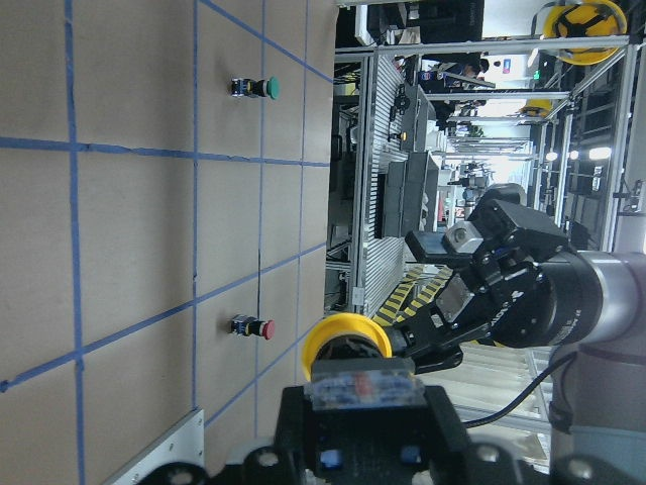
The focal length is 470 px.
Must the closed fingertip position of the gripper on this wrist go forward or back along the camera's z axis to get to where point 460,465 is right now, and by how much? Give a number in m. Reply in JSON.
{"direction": "back", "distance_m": 0.047}

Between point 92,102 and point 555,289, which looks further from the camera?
point 92,102

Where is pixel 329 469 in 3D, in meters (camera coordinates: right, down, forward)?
(0.001, 0.063, 0.131)

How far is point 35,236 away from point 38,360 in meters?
0.133

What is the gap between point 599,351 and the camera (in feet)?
1.302

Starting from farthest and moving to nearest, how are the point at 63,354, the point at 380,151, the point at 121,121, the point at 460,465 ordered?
the point at 380,151 > the point at 121,121 > the point at 63,354 > the point at 460,465

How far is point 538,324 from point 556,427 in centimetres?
18.9

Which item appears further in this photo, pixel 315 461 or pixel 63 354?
pixel 63 354

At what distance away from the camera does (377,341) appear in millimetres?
196

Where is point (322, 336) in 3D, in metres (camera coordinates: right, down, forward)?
(-0.001, 0.037, 0.188)

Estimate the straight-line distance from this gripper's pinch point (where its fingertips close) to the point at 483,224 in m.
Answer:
0.175

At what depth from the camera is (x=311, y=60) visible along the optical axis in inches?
46.84

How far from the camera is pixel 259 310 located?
102.4cm

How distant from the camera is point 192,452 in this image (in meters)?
0.796

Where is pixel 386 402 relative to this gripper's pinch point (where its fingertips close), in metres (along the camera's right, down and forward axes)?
(0.005, -0.013, -0.028)

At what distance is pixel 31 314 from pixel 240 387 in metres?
0.542

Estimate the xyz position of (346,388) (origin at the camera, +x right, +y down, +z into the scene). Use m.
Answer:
(0.006, 0.042, 0.138)

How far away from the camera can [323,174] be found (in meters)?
1.354

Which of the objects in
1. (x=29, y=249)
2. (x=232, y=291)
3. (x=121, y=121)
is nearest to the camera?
(x=29, y=249)

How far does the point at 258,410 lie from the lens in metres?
1.062

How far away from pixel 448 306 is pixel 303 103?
939mm

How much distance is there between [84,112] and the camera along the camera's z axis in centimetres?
52.9

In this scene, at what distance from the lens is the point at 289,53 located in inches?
41.56

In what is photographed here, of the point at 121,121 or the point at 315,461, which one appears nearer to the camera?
the point at 315,461

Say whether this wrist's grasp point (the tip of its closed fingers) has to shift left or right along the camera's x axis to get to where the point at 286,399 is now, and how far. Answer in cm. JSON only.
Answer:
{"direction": "left", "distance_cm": 2.5}

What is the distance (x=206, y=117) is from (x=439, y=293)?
545 mm

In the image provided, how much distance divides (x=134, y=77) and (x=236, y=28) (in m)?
0.298
